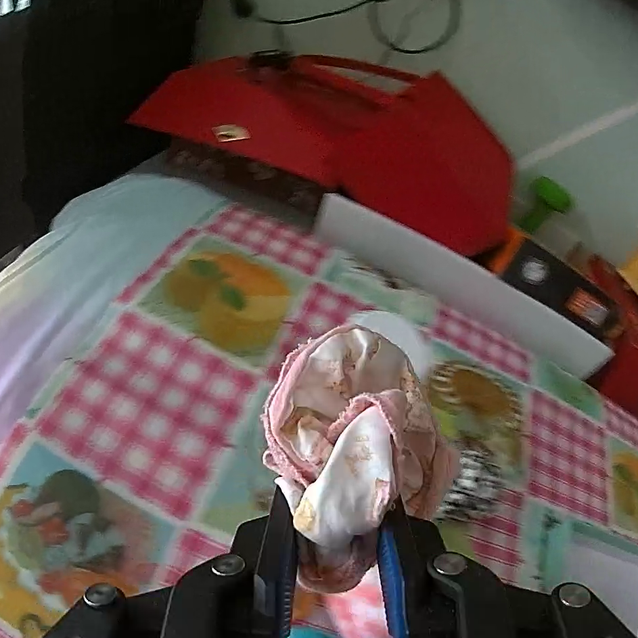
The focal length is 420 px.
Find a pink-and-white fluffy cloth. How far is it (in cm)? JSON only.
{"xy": [354, 439], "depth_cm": 9.8}
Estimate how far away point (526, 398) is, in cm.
38.7
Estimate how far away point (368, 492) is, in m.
0.093
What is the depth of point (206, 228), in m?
0.376
